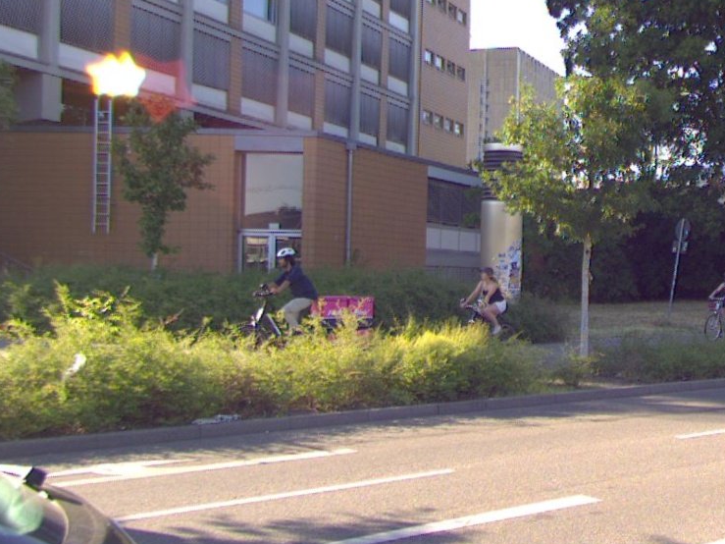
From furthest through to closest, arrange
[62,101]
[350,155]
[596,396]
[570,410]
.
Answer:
[62,101] → [350,155] → [596,396] → [570,410]

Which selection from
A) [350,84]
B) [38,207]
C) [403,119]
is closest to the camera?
[38,207]

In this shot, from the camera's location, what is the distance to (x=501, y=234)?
21.4 metres

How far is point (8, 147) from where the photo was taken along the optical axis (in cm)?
3104

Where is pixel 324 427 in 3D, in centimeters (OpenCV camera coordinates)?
(-37, 159, 1052)

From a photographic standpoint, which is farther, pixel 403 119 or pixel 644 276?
pixel 403 119

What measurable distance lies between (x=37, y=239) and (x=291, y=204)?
288 inches

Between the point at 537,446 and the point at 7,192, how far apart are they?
2533 centimetres

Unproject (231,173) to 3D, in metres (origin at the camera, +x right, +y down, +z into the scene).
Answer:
(-3.52, -2.64, 28.21)

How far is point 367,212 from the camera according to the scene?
2943cm

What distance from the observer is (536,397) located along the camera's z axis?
41.8 feet

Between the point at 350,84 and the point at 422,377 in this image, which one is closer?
the point at 422,377

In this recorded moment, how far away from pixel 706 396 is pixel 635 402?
1388mm

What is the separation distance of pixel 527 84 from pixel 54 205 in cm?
1963

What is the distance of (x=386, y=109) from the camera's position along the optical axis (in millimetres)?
56220

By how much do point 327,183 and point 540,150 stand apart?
14.1 meters

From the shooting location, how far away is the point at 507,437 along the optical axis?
9.69 meters

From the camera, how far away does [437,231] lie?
110 ft

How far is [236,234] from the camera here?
28436mm

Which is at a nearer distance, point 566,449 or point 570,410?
point 566,449

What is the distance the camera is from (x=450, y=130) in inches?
2503

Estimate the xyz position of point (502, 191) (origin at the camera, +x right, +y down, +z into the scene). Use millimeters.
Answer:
(2104, -1151, 14468)

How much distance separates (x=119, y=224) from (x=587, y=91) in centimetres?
1875
